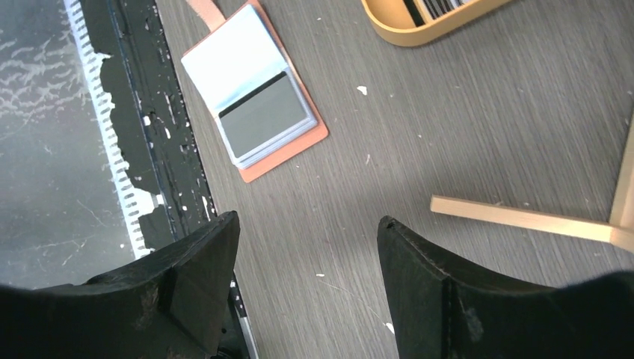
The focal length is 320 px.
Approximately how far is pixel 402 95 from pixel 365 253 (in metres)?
0.151

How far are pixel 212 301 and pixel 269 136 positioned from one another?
220 millimetres

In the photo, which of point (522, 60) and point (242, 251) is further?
point (242, 251)

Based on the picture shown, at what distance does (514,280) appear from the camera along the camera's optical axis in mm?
78

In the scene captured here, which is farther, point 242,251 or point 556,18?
point 242,251

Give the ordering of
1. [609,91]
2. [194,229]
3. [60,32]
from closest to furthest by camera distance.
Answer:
[609,91]
[194,229]
[60,32]

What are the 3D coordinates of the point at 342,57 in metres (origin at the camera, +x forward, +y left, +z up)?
(0.306, -0.028, 0.120)

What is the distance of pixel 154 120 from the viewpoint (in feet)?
1.236

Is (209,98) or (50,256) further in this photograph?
(50,256)

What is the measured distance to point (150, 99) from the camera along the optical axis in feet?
1.235

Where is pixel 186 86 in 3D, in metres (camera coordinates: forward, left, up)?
(0.361, 0.142, 0.109)

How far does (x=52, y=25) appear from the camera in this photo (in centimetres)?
41.3

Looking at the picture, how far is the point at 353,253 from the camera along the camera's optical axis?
1.027 feet

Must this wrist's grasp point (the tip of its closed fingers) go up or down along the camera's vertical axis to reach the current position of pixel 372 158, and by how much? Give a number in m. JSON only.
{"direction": "up", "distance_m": 0.042}

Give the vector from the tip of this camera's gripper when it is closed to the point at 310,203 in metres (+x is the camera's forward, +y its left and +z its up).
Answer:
(0.174, -0.001, -0.002)

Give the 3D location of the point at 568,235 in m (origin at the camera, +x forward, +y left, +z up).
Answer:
(0.258, -0.206, -0.042)

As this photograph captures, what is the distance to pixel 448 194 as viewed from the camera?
0.284 meters

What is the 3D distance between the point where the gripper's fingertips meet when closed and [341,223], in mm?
170

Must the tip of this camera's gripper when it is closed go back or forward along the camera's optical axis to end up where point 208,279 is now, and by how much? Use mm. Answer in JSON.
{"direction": "back", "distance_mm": 42}

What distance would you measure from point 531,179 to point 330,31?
0.727 feet

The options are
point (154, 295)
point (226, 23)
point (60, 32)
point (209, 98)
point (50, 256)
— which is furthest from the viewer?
point (50, 256)

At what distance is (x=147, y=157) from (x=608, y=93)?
0.442 meters

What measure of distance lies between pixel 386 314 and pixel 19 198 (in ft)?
1.684

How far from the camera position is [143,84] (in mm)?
378

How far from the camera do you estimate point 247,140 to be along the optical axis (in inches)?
12.72

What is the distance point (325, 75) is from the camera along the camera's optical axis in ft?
1.025

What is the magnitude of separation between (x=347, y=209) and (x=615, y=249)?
8.42 inches
